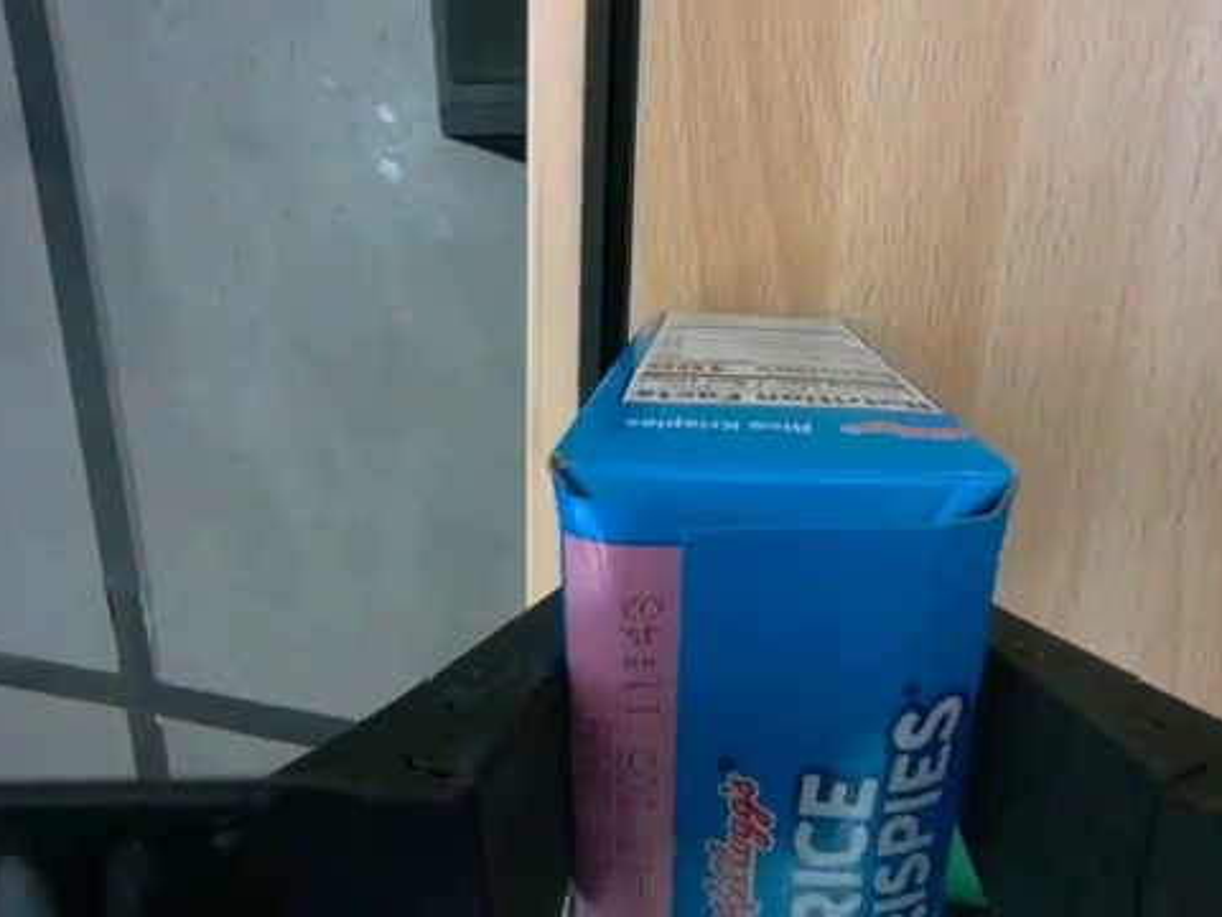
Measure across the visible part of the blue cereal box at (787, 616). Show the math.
Real span ≈ 3.8 cm
Edges: (566, 616), (991, 616)
Apparent span = 991 - 566 = 425 px
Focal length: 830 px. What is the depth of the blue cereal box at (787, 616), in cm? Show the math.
Depth = focal length * real span / apparent span = 830 * 3.8 / 425 = 7.4 cm
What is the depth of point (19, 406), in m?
1.31
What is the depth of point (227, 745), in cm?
142.7
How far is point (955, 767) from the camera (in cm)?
7.9
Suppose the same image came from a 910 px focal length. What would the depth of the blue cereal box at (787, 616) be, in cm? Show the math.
Depth = focal length * real span / apparent span = 910 * 3.8 / 425 = 8.1 cm
